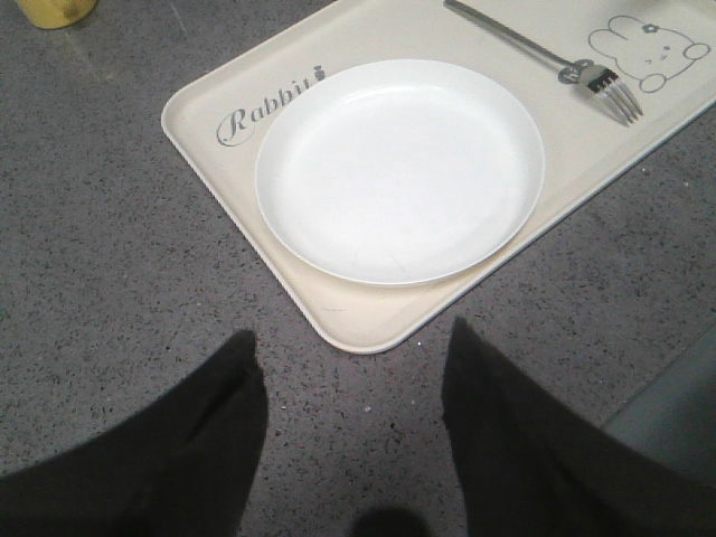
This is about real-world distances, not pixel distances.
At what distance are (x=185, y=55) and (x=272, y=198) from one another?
0.193 meters

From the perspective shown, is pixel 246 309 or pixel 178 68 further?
pixel 178 68

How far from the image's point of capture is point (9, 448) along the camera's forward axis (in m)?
0.302

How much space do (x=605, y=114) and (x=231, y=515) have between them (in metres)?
0.357

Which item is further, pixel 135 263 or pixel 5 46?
pixel 5 46

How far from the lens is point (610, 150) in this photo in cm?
35.3

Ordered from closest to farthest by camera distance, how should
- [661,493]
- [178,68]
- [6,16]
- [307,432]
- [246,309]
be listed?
1. [661,493]
2. [307,432]
3. [246,309]
4. [178,68]
5. [6,16]

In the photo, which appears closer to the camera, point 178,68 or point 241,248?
point 241,248

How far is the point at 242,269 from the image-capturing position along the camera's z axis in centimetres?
34.4

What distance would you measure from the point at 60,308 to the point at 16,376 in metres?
0.046

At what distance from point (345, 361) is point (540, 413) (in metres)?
0.224

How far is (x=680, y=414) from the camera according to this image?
0.266 metres

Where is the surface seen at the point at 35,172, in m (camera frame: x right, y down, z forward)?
(-0.242, -0.053, 0.413)

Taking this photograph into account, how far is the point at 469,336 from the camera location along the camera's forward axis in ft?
0.367

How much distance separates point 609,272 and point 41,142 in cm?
41.6

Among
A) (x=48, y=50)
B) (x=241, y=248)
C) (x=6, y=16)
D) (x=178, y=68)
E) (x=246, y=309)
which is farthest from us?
(x=6, y=16)

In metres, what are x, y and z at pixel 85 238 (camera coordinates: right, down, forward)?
(-0.184, -0.003, 0.373)

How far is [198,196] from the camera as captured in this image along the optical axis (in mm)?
380

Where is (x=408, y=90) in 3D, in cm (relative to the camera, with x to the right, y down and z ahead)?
(3.6, -11.1, 39.7)

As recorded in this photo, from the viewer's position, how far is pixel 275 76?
1.421 feet

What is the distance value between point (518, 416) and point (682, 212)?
11.58 inches

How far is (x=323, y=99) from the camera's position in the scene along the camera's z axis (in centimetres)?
39.3

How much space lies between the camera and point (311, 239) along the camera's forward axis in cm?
34.0
